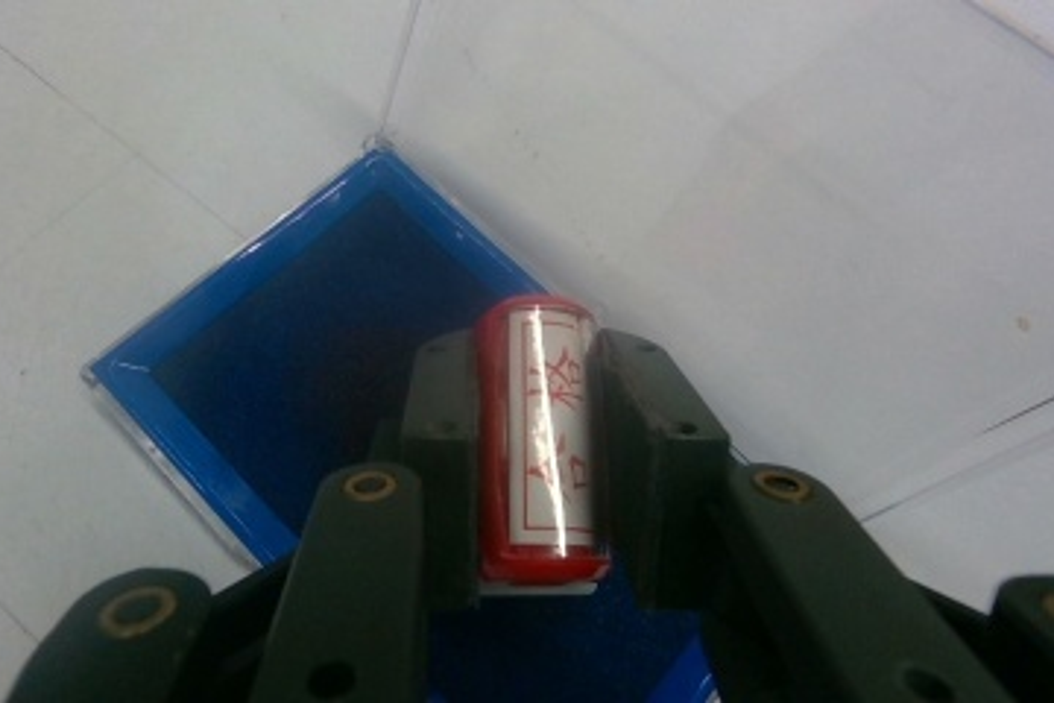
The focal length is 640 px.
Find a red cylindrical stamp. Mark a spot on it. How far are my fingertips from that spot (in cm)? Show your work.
Where the fingertips would meet: at (529, 387), depth ≈ 11.2 cm
Red cylindrical stamp: at (543, 546), depth ≈ 8.6 cm
Forward = object depth − fingertip depth = 8.6 − 11.2 = -2.6 cm
Right of the fingertips ≈ 0.0 cm
Down from the fingertips ≈ 2.0 cm
Distance = √(forward² + right² + down²) = √((-2.6)² + 0.0² + 2.0²) = 3.3 cm
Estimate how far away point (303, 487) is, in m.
0.13
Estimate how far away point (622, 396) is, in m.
0.09
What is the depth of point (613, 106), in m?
0.19
